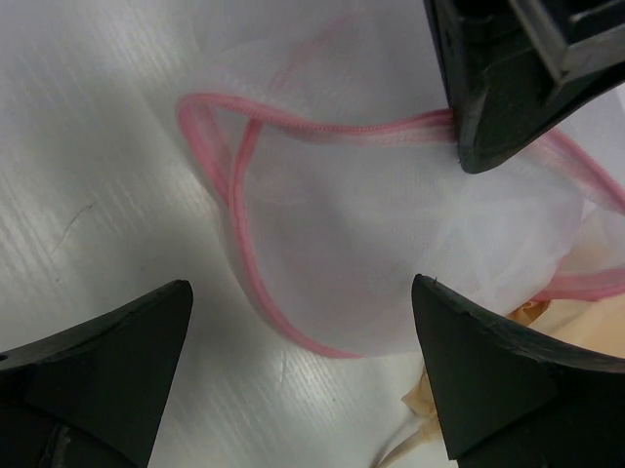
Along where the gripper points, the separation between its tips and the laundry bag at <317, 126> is 2.5 inches.
